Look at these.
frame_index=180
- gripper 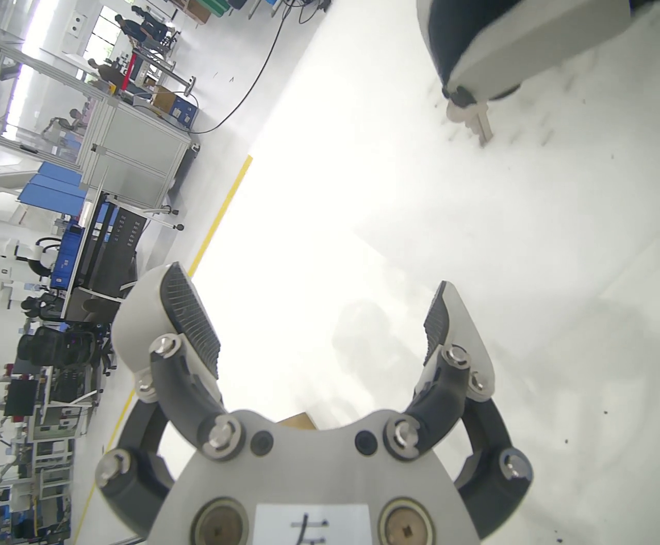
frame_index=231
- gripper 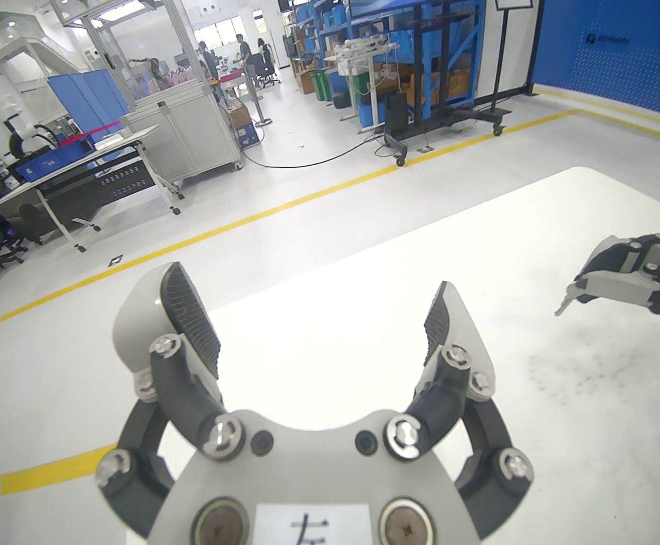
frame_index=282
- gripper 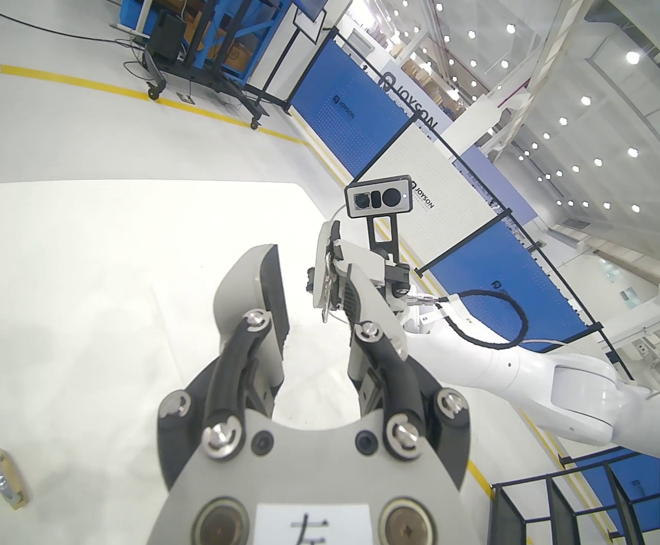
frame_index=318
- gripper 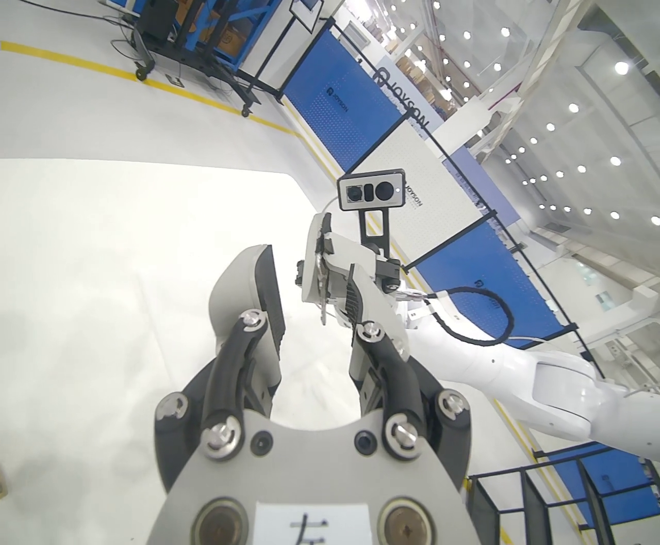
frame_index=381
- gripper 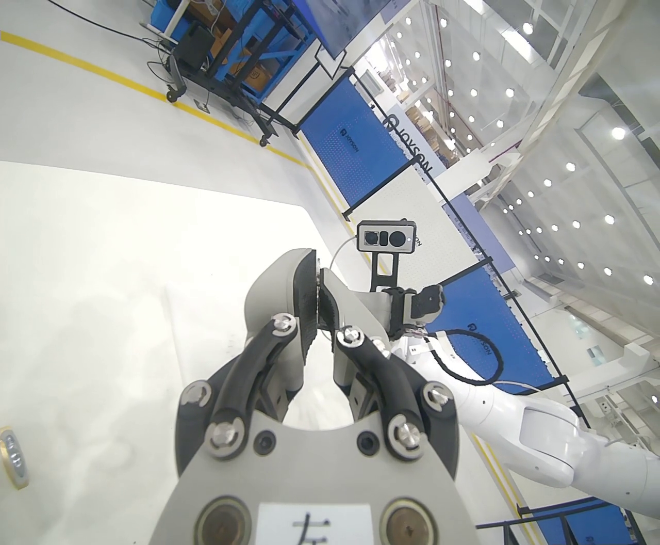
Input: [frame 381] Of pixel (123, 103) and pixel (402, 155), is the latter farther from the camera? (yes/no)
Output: Yes.
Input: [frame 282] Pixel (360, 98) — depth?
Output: Around 9.4ft.
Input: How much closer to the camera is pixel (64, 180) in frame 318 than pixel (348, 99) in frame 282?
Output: 8.7ft.
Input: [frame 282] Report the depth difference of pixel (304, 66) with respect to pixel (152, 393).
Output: Around 9.3ft.
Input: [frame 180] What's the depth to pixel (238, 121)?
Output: Around 7.1ft.
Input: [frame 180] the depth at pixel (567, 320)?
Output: Around 0.4ft.
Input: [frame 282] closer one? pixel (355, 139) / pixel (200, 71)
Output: Pixel (200, 71).
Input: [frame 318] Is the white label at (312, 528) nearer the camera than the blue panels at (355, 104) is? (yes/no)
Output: Yes.
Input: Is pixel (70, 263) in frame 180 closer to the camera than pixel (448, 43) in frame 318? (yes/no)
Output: Yes.
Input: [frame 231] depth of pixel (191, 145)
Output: Around 8.8ft.
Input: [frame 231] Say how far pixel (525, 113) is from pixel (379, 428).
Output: Around 11.2ft.
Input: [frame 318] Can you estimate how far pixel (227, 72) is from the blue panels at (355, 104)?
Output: Around 4.9ft.
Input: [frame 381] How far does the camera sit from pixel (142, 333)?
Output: Around 0.9ft.
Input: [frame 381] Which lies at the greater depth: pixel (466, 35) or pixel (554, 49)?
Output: Pixel (466, 35).
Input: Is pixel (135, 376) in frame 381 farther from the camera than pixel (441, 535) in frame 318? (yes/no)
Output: Yes.
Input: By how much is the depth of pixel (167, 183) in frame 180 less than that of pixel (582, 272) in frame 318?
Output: 5.0ft.
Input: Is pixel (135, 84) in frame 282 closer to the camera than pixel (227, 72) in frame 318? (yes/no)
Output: Yes.
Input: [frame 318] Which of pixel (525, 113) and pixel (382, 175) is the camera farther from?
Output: Pixel (525, 113).
